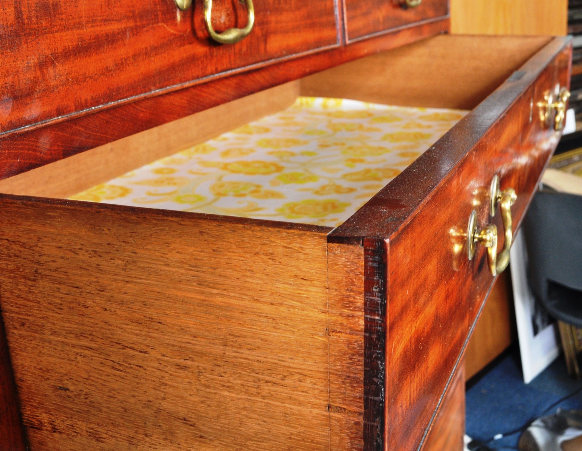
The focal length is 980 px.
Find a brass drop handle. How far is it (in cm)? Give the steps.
Position in the image: (506, 218)
Edge pixels: (496, 175), (504, 269)
Size in pixels = sqrt((504 - 496)^2 + (269 - 175)^2) = 94 px
Real size: about 7.0 cm
Depth = focal length * real size / size in pixels = 980 * 7.0 / 94 = 73.0 cm
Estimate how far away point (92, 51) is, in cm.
60.9
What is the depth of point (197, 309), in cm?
57.0
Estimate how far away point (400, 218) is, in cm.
53.1
